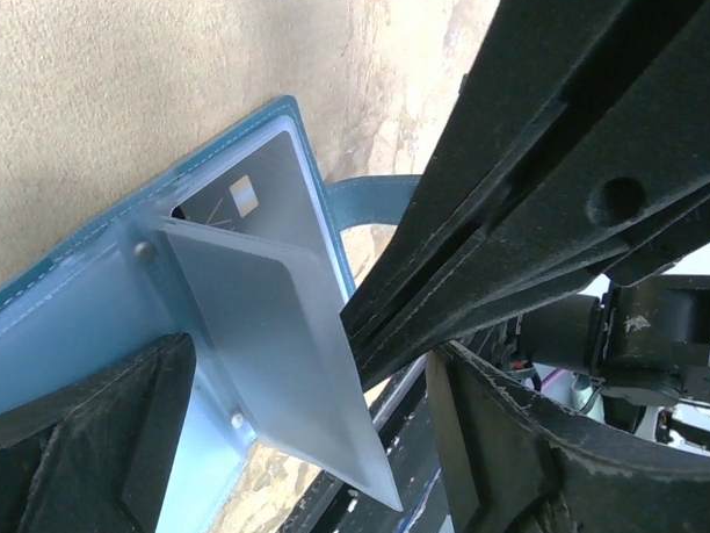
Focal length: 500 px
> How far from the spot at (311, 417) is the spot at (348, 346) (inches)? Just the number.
1.4
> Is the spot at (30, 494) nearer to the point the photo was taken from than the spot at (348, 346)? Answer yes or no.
Yes
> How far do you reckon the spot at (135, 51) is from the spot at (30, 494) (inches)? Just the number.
4.3
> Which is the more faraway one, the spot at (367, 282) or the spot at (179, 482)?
spot at (179, 482)
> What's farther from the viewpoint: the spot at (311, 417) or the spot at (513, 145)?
spot at (311, 417)
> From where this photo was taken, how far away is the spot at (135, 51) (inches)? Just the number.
5.1
